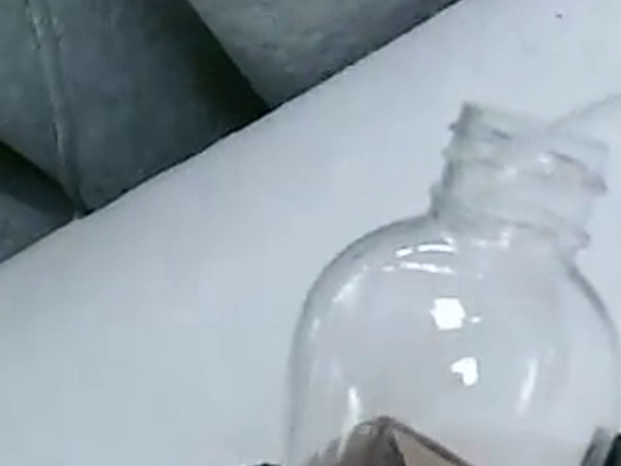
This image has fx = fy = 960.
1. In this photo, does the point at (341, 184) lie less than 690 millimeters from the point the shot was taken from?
Yes
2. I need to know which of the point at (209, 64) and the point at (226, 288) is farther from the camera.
The point at (209, 64)
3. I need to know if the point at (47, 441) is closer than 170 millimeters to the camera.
No
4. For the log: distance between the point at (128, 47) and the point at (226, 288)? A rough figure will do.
112 millimeters
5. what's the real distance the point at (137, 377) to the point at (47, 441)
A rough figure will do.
40 millimeters
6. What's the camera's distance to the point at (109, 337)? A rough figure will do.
338 millimeters
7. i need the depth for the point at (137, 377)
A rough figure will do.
321 millimeters
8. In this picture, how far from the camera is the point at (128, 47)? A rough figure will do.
377 millimeters
